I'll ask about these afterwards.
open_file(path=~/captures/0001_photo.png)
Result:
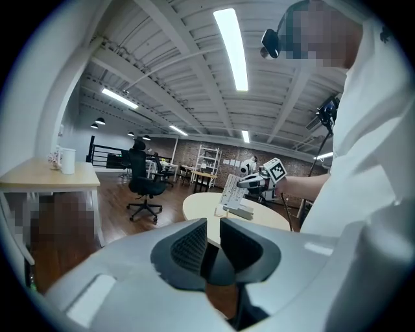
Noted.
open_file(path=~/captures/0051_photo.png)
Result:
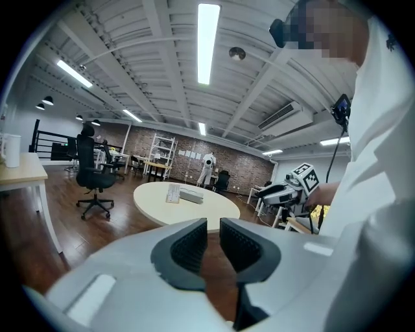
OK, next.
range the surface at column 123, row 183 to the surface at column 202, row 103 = 3.32 metres
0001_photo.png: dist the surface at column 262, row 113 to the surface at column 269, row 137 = 1.48 metres
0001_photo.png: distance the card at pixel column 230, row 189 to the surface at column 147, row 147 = 7.38 metres
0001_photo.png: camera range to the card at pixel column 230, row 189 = 0.38 metres
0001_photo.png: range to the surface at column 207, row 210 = 0.73 metres
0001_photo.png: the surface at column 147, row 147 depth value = 6.13 metres
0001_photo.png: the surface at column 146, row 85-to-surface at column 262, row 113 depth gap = 0.70 metres
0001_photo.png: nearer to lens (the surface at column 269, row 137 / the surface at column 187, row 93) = The surface at column 187, row 93
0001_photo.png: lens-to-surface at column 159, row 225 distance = 1.28 metres
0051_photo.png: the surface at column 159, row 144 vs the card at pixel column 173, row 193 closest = The card at pixel column 173, row 193
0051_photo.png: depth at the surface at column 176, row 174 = 4.53 metres
